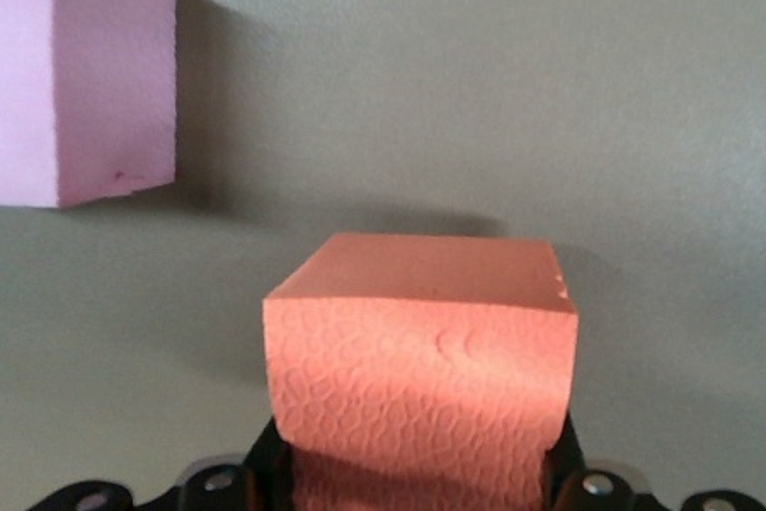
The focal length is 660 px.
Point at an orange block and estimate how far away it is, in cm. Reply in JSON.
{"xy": [421, 351], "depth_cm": 12.2}
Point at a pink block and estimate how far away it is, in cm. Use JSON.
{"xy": [43, 31], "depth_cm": 13.8}
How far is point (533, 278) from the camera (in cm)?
14.0
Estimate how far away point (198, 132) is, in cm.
20.0
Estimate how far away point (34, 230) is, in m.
0.205
